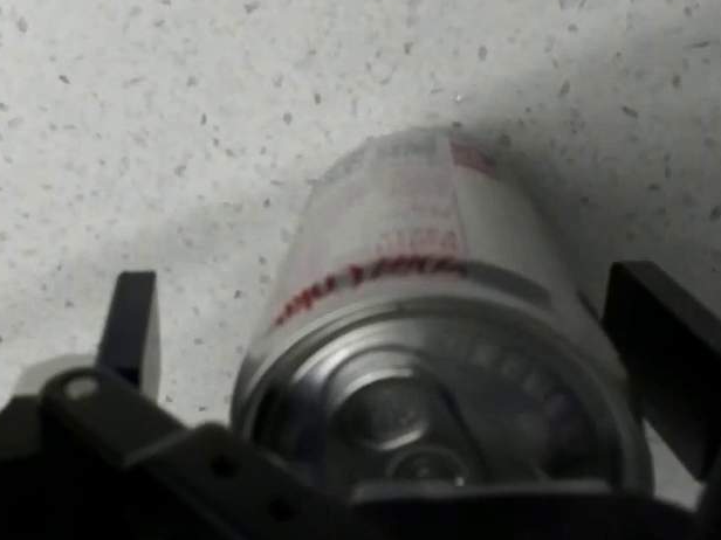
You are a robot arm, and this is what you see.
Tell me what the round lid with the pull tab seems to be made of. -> Silvery metal, likely aluminum.
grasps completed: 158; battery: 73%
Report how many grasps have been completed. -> 158 grasps have been completed.
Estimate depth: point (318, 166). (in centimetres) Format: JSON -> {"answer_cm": 20.2}
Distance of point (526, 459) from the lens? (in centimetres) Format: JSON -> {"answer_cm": 11.8}
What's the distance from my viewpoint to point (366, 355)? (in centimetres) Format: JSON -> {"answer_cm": 11.5}
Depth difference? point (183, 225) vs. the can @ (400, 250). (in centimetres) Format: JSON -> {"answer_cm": 7.9}
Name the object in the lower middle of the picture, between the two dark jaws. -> It is a drink can with a pull tab on its top.
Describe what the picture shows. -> A pale drink can with red lettering sits between the dark jaws of a gripper, against a light speckled surface.
